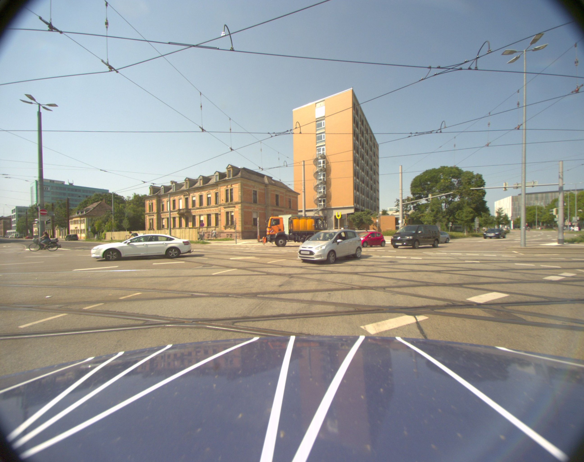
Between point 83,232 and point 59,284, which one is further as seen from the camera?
point 83,232

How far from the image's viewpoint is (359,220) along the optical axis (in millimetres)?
51310

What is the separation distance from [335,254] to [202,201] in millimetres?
40898

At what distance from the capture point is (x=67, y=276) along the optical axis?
8.08m

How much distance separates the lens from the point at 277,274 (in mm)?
7697

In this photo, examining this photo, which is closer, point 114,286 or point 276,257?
point 114,286

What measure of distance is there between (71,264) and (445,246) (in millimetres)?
26042

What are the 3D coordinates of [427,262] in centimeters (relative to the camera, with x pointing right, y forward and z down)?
(639, 974, 137)

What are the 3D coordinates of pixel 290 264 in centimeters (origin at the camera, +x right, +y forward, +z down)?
(-12, 981, 150)

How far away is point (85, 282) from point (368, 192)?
74073 mm

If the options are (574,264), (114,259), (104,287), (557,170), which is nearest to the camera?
(104,287)

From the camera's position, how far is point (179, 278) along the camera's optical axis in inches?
289

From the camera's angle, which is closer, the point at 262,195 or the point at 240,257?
the point at 240,257

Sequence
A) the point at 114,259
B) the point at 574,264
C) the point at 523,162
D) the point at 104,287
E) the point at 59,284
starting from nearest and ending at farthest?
the point at 104,287 → the point at 59,284 → the point at 574,264 → the point at 114,259 → the point at 523,162

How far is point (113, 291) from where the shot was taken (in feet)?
19.3

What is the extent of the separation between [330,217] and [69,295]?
179ft

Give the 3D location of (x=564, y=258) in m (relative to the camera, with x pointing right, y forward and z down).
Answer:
(13.41, 10.15, 1.22)

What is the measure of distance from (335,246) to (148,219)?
2349 inches

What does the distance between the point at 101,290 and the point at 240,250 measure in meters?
11.9

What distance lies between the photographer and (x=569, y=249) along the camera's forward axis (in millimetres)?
13527

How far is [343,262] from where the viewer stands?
10088 millimetres

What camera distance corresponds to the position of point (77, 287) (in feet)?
20.9

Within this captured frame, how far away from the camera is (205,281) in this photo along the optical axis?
6.80 m
